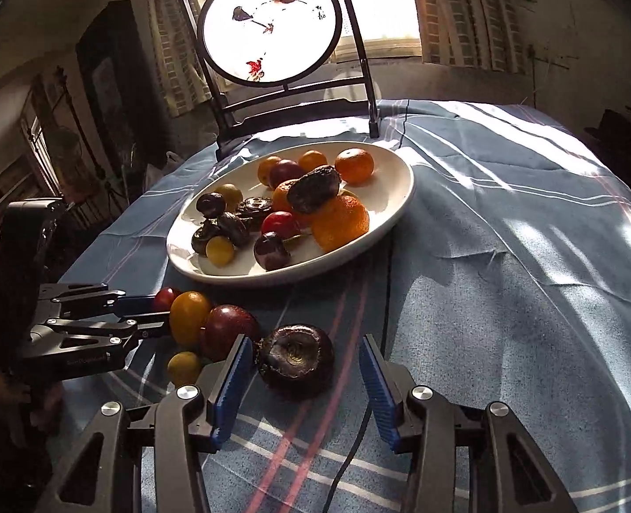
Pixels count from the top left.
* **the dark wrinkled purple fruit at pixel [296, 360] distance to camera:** 13.4 centimeters
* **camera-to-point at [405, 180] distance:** 23.4 centimeters
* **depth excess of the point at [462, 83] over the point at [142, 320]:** 64.2 centimeters
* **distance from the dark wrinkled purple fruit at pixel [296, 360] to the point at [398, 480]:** 8.1 centimeters
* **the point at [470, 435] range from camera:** 6.0 centimeters
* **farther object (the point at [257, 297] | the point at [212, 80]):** the point at [212, 80]
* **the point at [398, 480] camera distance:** 8.5 centimeters
